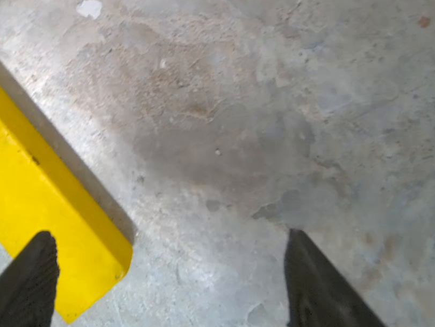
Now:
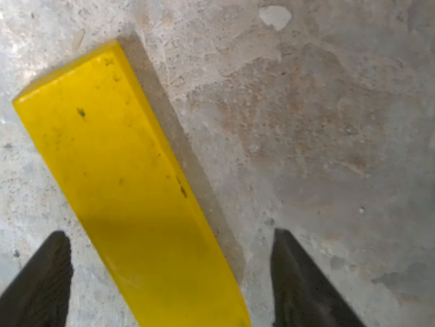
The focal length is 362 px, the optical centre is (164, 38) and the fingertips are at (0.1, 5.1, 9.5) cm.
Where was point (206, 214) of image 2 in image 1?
[83, 183]
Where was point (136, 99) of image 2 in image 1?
out of view
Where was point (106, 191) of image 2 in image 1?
out of view
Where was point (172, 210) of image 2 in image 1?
[30, 178]
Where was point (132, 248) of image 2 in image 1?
[8, 216]
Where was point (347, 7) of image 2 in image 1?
out of view
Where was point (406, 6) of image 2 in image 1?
out of view
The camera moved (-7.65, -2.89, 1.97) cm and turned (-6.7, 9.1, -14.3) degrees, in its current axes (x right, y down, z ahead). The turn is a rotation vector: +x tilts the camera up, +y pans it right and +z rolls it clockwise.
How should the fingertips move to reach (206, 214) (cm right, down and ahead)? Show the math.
Match in image 1: (83, 183)
Lens distortion: small
Corrected for the turn = (83, 183) rotated by (6.7, -9.1, 14.3) degrees = (-5, 111)
Disparity in x = -5 - 206 = -211 px
Pixels from centre = -5 - 164 = -169 px
Depth = (focal length * move right - pixels from centre * move ahead) / disparity = (362 * (-7.65) - (-169) * 1.97) / (-211) = (-2769.3 - (-332.93)) / (-211) = -2436.37 / (-211) = 11.5 cm
Right of the camera ≈ 1.4 cm
Down from the camera ≈ 5.2 cm
From the fingertips = (right, down, depth) - fingertips = (1.4, 5.2, 11.5) - (0.1, 5.1, 9.5) = (1.3, 0.1, 2.0) cm
Between the fingers? no
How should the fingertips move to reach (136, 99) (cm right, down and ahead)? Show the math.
Match in image 1: out of view, so can't triangulate
Estimated depth ≈ 9.4 cm
Right of the camera = (x - centre x) * depth / focal length = (136 - 164) * 9.4 / 362 = -0.7 cm
Down from the camera = (y - centre y) * depth / focal length = (99 - 38) * 9.4 / 362 = 1.6 cm
From the fingertips = (right, down, depth) - fingertips = (-0.7, 1.6, 9.4) - (0.1, 5.1, 9.5) = (-0.8, -3.5, -0.1) cm
Between the fingers? no
